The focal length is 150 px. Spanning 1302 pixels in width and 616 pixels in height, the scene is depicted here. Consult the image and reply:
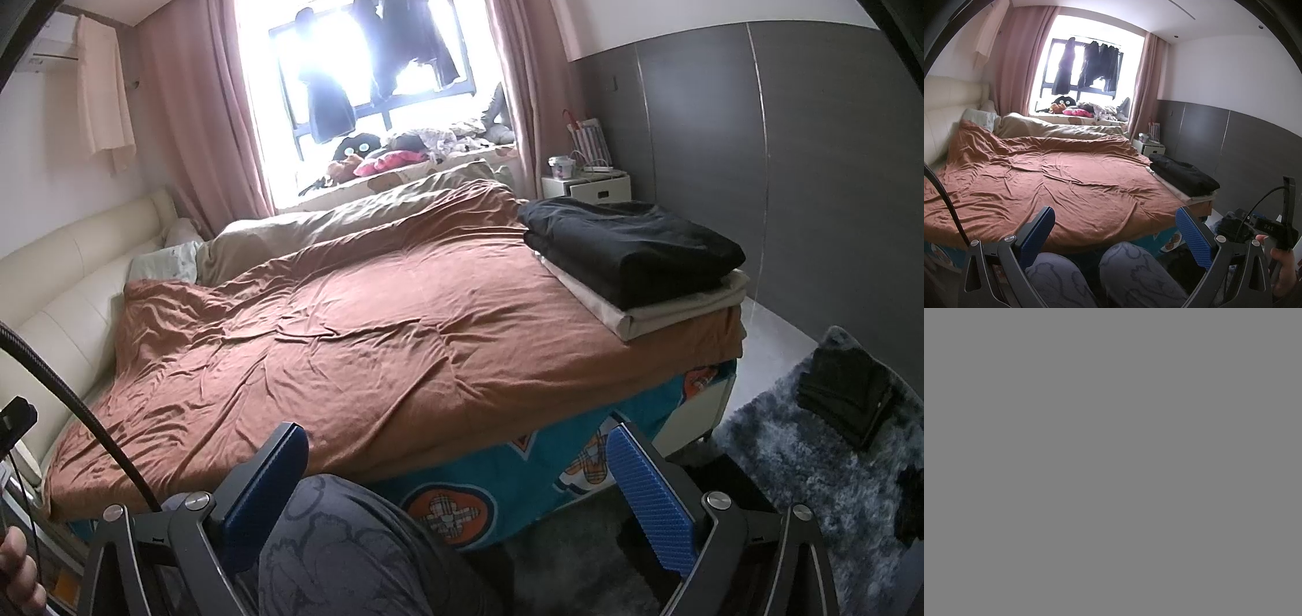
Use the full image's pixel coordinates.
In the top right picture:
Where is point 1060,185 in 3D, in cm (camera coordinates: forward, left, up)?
(63.6, 24.5, -9.8)

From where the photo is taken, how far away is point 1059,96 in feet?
7.035

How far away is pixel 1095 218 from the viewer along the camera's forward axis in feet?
1.553

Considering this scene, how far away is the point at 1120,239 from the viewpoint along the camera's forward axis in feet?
1.426

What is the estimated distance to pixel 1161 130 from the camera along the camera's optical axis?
215.1 cm

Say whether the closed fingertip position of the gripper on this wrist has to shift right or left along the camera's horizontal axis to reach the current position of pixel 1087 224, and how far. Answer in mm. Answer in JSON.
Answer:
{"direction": "left", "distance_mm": 87}

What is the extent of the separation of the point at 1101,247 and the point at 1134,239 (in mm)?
125

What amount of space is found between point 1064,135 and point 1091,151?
0.356 meters

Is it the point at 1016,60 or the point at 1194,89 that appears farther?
the point at 1194,89

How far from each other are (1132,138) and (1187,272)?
1.836 m

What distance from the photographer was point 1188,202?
0.632m

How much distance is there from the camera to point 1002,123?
3.415ft

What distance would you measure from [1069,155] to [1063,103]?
5.233ft

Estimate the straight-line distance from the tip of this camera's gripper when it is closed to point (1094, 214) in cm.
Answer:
39.4

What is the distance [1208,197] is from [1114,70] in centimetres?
226.3

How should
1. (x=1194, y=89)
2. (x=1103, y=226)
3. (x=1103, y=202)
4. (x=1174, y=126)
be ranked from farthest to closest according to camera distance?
(x=1174, y=126) > (x=1194, y=89) > (x=1103, y=202) > (x=1103, y=226)

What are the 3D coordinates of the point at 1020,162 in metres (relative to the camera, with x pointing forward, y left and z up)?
(0.779, 0.589, 0.014)

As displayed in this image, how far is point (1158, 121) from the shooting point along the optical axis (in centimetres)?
220.6

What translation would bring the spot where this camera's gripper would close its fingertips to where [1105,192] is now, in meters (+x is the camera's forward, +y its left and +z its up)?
(0.516, 0.035, -0.089)

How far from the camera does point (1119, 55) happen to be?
2.127 metres

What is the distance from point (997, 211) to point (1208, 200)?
97.1 centimetres

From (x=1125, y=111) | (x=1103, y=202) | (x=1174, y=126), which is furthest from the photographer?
(x=1125, y=111)

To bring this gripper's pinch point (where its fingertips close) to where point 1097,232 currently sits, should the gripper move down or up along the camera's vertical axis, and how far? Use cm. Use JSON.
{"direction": "down", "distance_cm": 17.7}

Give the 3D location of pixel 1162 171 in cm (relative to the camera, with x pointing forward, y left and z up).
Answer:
(81.9, -28.2, -4.1)

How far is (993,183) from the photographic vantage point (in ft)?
1.658

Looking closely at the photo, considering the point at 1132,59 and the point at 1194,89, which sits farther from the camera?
the point at 1132,59

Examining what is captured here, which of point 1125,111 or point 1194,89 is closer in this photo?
point 1194,89
